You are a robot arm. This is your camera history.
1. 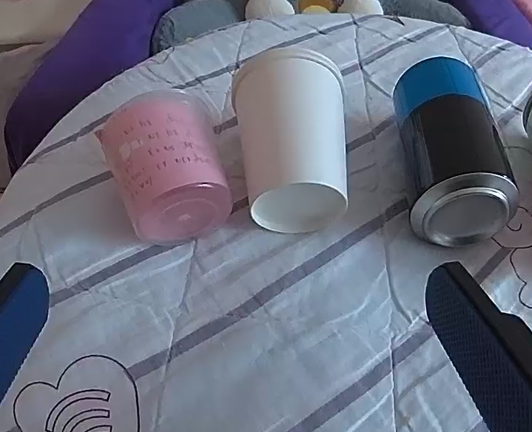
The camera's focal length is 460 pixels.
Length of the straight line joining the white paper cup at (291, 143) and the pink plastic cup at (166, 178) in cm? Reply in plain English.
Measured in 3D, the distance from the white paper cup at (291, 143) to the pink plastic cup at (166, 178) is 6.7 centimetres.
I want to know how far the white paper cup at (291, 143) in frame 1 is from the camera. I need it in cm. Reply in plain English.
The white paper cup at (291, 143) in frame 1 has a depth from the camera of 23.6 centimetres.
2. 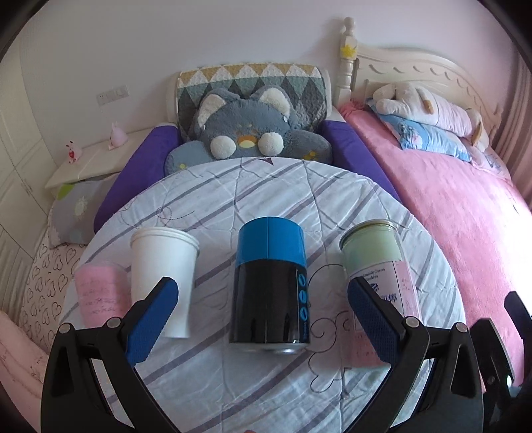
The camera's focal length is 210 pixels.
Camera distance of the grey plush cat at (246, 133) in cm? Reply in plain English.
Seen from the camera, the grey plush cat at (246, 133) lies at a depth of 70.4 centimetres.
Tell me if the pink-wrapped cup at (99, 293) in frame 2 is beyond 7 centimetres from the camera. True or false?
true
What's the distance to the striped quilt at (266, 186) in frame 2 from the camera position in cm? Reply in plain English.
Relative to the camera, the striped quilt at (266, 186) in frame 2 sits at a depth of 29.1 centimetres.
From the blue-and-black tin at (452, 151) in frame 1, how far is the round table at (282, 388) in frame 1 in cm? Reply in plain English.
The blue-and-black tin at (452, 151) in frame 1 and the round table at (282, 388) in frame 1 sit about 14.7 centimetres from each other.
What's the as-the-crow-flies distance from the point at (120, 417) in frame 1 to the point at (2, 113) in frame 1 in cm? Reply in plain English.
The actual distance between the point at (120, 417) in frame 1 and the point at (2, 113) in frame 1 is close to 80.3 centimetres.
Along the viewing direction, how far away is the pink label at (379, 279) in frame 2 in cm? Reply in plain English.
Measured from the camera, the pink label at (379, 279) in frame 2 is 13.8 centimetres away.
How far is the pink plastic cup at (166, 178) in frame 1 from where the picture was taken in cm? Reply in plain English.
Relative to the camera, the pink plastic cup at (166, 178) in frame 1 sits at a depth of 22.2 centimetres.
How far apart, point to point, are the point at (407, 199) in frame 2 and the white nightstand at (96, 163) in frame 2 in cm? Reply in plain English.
The segment joining the point at (407, 199) in frame 2 and the white nightstand at (96, 163) in frame 2 has a length of 141.0 centimetres.
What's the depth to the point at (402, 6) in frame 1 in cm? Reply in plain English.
Along the camera's viewing axis, the point at (402, 6) in frame 1 is 79.9 centimetres out.
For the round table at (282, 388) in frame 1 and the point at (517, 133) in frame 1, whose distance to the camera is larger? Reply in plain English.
Between the round table at (282, 388) in frame 1 and the point at (517, 133) in frame 1, the more distant from the lens is the point at (517, 133) in frame 1.
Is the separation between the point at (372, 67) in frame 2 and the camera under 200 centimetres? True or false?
true
